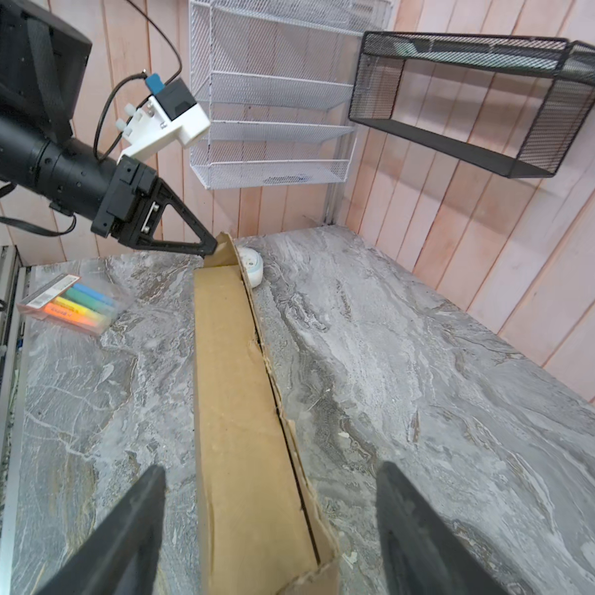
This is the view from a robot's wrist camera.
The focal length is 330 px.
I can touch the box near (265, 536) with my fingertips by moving 0.1 centimeters left, 6.8 centimeters down and 2.4 centimeters forward.
